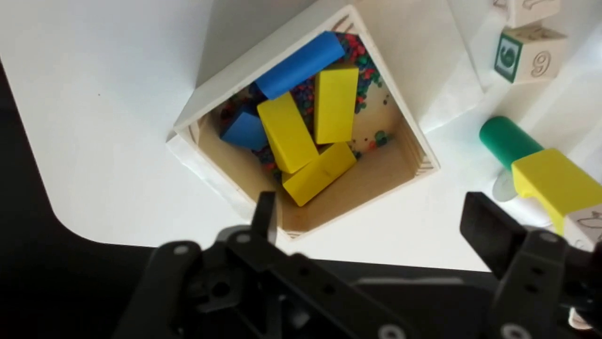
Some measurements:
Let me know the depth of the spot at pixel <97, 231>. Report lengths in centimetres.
35.7 centimetres.
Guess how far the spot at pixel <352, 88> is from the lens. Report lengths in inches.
10.5 inches.
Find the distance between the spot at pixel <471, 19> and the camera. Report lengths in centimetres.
25.4 centimetres.
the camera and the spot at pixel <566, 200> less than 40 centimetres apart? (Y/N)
Y.
